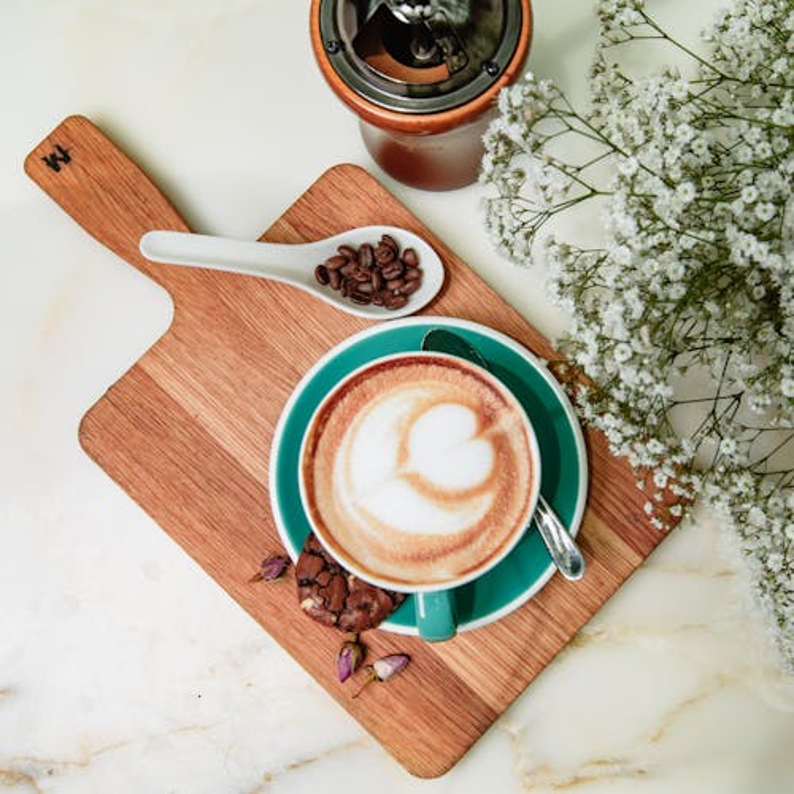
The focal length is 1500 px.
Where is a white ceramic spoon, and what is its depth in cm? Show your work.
Position in the image: (296, 261)
Edges: (140, 245), (442, 277)
Apparent size = sqrt((442 - 140)^2 + (277 - 245)^2) = 304 px
Physical size: about 13.7 cm
Depth = focal length * physical size / apparent size = 1500 * 13.7 / 304 = 67.6 cm
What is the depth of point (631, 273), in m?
0.590
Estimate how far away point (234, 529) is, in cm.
69.3
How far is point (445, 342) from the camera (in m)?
0.667
